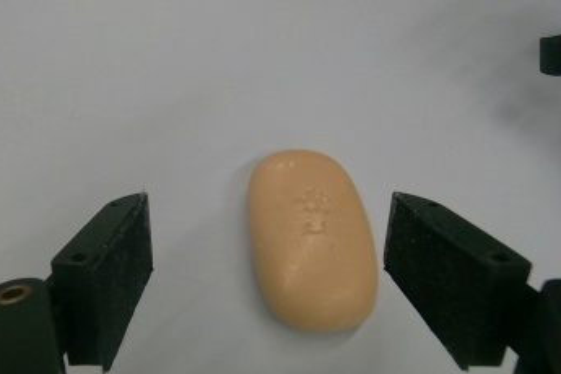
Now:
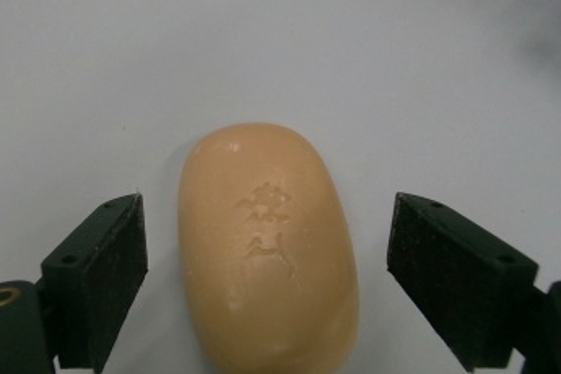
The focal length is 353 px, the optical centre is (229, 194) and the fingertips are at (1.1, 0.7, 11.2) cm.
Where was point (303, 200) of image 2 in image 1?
[339, 201]
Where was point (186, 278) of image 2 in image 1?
[255, 249]
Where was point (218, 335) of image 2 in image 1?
[281, 287]
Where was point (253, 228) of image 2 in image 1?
[305, 216]
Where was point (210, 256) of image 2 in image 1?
[275, 233]
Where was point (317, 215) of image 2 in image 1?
[349, 211]
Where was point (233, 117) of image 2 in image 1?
[282, 147]
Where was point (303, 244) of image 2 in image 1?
[340, 229]
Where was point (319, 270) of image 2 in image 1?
[351, 247]
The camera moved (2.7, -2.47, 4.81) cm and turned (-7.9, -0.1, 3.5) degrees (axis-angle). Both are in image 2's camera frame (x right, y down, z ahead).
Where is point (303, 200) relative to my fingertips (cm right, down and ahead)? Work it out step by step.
Match in image 1: (339, 201)
Lens distortion: small
Without the rotation = (339, 201) rotated by (7.9, 0.1, -3.5) degrees = (339, 145)
Disparity in y = 145 − 200 = -55 px
Pixels from centre = 145 − 194 = -49 px
Depth = (focal length × move down − pixels from centre × move ahead) ÷ disparity = (353 × (-2.47) − (-49) × 4.81) ÷ (-55) = (-871.91 − (-235.69)) ÷ (-55) = -636.22 ÷ (-55) = 11.6 cm
Right of the camera = (x − centre x) × depth ÷ focal length = (303 − 229) × 11.6 ÷ 353 = 2.4 cm
Down from the camera = (y − centre y) × depth ÷ focal length = (200 − 194) × 11.6 ÷ 353 = 0.2 cm
Offset = (right, down, depth) − fingertips = (2.4, 0.2, 11.6) − (1.1, 0.7, 11.2) = (1.3, -0.5, 0.4) cm
If I closed now, would that point be between the fingertips? yes
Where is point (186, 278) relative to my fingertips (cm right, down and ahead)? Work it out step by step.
Match in image 1: (255, 249)
Lens distortion: small
Without the rotation = (255, 249) rotated by (7.9, 0.1, -3.5) degrees = (257, 198)
Disparity in y = 198 − 278 = -80 px
Pixels from centre = 198 − 194 = 4 px
Depth = (focal length × move down − pixels from centre × move ahead) ÷ disparity = (353 × (-2.47) − 4 × 4.81) ÷ (-80) = (-871.91 − 19.24) ÷ (-80) = -891.15 ÷ (-80) = 11.1 cm
Right of the camera = (x − centre x) × depth ÷ focal length = (186 − 229) × 11.1 ÷ 353 = -1.4 cm
Down from the camera = (y − centre y) × depth ÷ focal length = (278 − 194) × 11.1 ÷ 353 = 2.6 cm
Offset = (right, down, depth) − fingertips = (-1.4, 2.6, 11.1) − (1.1, 0.7, 11.2) = (-2.5, 1.9, -0.1) cm
If I closed now, would that point be between the fingertips? no
